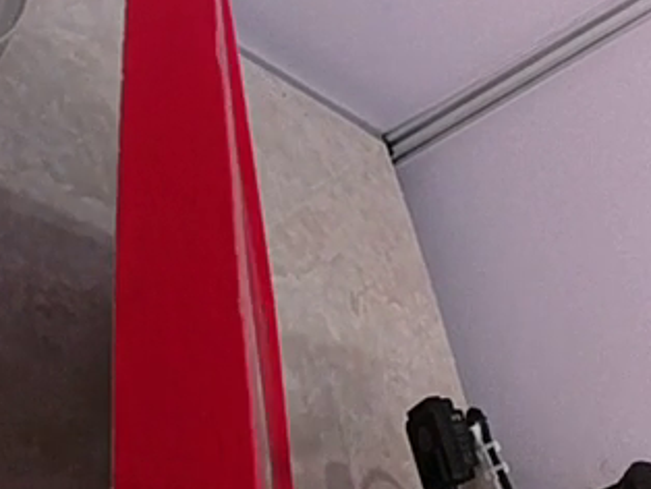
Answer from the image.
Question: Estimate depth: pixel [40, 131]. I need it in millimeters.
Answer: 399mm.

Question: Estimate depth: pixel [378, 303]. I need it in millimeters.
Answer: 654mm.

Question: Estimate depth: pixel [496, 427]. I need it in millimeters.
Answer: 778mm.

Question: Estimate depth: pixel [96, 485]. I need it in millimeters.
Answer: 324mm.

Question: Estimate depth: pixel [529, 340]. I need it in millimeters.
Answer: 780mm.

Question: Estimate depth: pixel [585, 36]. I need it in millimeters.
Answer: 797mm.

